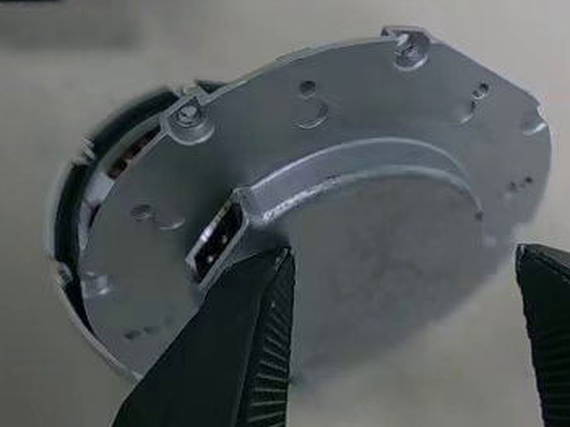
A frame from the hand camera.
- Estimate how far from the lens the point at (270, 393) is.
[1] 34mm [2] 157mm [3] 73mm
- 3
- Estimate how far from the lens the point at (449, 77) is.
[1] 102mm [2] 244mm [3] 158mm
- 1
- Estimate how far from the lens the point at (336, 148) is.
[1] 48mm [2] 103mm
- 2
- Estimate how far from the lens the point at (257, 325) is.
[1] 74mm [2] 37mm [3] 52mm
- 1
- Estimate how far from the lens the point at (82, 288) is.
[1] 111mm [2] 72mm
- 1
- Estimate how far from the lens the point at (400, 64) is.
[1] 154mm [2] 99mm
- 2
